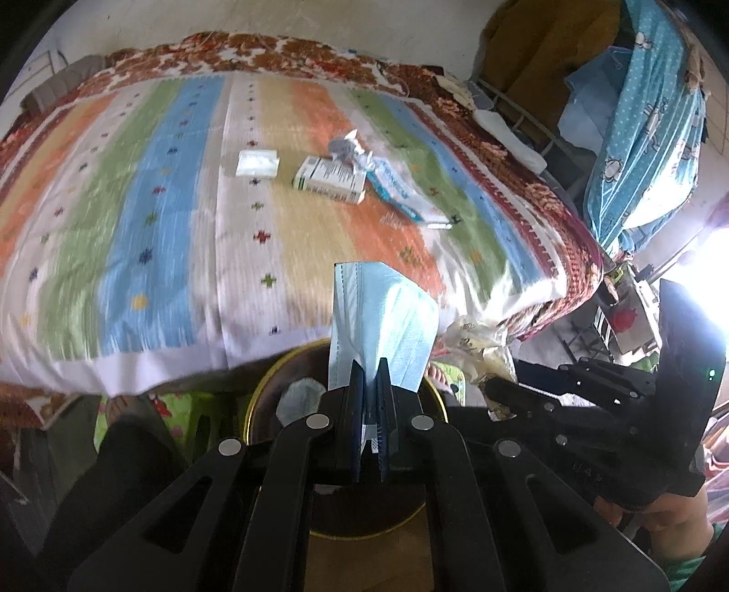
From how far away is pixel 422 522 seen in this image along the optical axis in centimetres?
31.2

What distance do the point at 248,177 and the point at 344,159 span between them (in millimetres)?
155

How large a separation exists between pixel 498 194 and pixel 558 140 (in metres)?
0.56

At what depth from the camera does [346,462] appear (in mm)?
66

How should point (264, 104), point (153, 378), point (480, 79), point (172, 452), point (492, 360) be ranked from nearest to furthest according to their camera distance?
point (492, 360) < point (153, 378) < point (172, 452) < point (264, 104) < point (480, 79)

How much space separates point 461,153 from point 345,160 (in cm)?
47.4

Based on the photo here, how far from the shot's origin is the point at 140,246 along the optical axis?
0.24 meters

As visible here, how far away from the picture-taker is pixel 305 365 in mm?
314

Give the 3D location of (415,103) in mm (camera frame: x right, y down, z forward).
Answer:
(176, -745, 849)

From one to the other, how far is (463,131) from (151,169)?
38.89 inches

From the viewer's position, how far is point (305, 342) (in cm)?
30.4

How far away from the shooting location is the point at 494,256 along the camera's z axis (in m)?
0.47

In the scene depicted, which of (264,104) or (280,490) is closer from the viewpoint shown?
(280,490)

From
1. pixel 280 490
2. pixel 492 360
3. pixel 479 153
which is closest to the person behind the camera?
pixel 280 490

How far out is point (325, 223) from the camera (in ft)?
1.14

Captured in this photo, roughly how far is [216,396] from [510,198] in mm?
878

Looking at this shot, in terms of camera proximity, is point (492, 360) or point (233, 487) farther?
point (492, 360)

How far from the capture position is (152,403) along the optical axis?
0.39 m

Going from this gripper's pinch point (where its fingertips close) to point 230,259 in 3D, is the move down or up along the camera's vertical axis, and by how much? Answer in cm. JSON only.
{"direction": "up", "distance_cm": 8.0}

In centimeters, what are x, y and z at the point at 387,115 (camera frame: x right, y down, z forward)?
(5.5, -53.9, 68.1)

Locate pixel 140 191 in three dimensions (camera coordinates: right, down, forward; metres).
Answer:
(-0.317, -0.152, 0.269)

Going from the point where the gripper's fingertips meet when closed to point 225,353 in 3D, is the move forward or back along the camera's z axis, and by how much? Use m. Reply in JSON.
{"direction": "forward", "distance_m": 0.127}

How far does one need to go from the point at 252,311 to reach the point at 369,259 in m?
0.16

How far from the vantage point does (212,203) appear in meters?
0.30

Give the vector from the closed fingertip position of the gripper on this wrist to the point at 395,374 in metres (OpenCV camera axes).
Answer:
(0.012, -0.002, -0.008)

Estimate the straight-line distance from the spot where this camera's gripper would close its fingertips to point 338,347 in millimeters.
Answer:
19

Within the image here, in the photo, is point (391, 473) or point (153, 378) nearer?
point (391, 473)
